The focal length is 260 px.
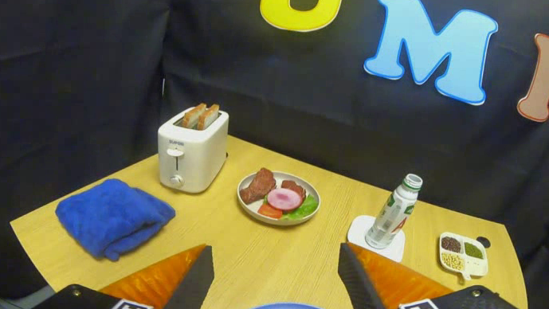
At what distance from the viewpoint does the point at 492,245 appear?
0.513 meters

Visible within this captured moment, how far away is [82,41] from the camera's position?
54.0 centimetres

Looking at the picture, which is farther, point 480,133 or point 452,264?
point 480,133

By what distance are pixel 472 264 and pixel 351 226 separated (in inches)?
13.38

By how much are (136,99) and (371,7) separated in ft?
2.744

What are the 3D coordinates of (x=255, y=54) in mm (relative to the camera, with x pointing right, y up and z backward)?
(-60, 348, -739)

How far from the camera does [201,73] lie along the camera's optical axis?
854 mm

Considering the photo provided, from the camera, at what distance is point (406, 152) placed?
0.668m

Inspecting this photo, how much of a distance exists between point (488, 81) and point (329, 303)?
0.687 meters

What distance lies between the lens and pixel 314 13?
2.003 ft

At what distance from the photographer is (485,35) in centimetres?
42.5

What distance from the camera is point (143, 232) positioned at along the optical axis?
1.346 ft

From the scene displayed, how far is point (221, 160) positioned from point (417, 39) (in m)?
0.637

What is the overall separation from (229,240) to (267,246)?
7.5 centimetres

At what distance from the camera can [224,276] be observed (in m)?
0.397

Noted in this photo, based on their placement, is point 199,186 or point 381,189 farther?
point 381,189

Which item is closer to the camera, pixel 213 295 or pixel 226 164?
pixel 213 295

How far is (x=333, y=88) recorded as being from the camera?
686 mm

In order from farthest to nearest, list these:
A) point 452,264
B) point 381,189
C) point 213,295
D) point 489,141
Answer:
point 381,189, point 489,141, point 452,264, point 213,295

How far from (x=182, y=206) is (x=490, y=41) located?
35.31 inches

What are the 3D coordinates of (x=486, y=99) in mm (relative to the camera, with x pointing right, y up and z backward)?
(551, 159, -500)

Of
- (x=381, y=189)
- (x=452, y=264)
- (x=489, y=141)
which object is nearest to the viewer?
(x=452, y=264)

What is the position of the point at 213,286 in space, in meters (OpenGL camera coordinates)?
(-0.103, -0.250, -0.373)
